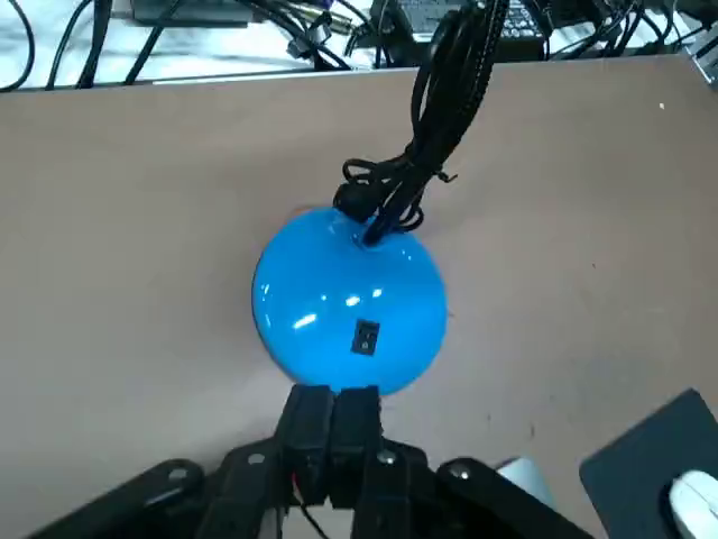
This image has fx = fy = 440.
quick q: point <76, 115> under 20 centimeters from the cam? Write 1 for yes and 0 for no.
0
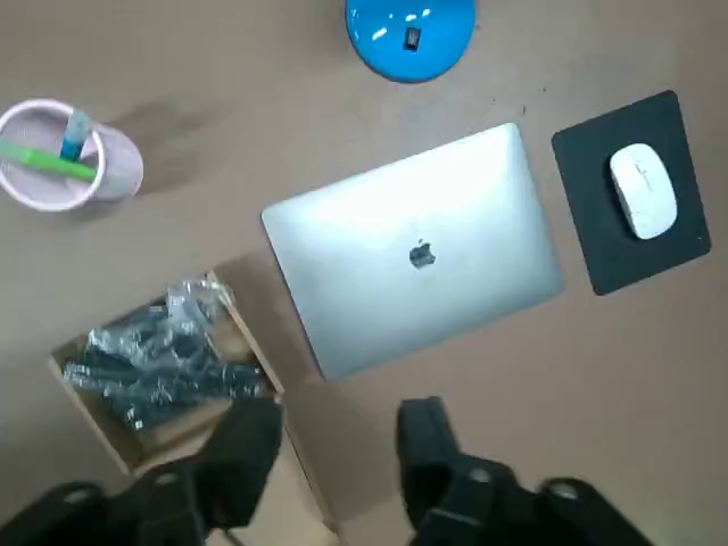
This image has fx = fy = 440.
quick q: point <549, 306> under 30 centimeters from the cam? Write 1 for yes and 0 for no.
0
